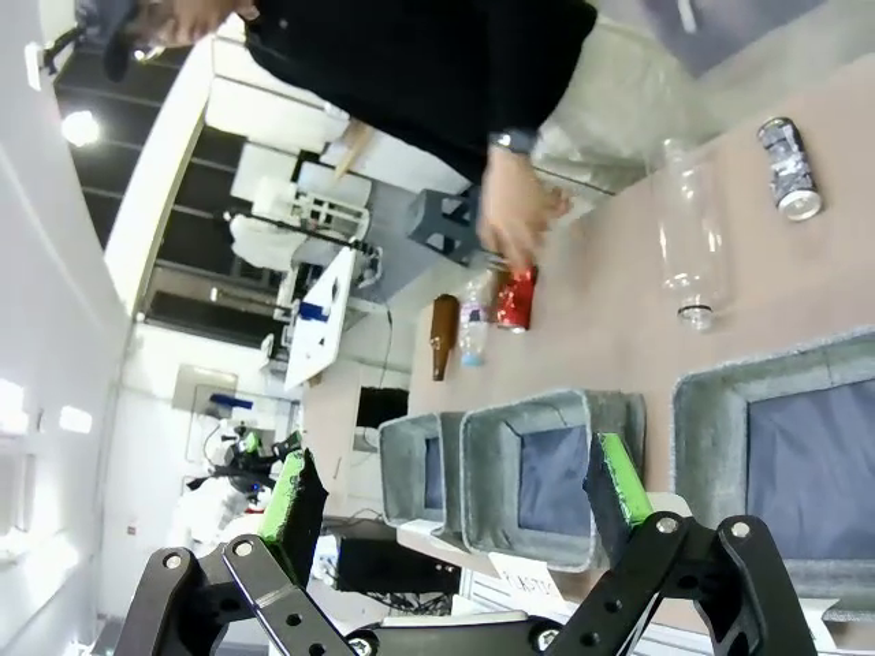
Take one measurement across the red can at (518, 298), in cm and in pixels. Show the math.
True size ≈ 5.9 cm
Opposite edges: (498, 296), (532, 301)
Size in pixels = √((532 - 498)² + (301 - 296)²) = 34 px
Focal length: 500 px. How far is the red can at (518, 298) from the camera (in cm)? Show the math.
Distance = focal length · true size / size in pixels = 500 · 5.9 / 34 = 86.8 cm
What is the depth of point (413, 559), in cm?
188.6
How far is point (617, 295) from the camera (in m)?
0.679
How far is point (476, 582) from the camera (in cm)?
102.8
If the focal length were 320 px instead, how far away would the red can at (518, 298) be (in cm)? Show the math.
Distance = focal length · true size / size in pixels = 320 · 5.9 / 34 = 55.5 cm
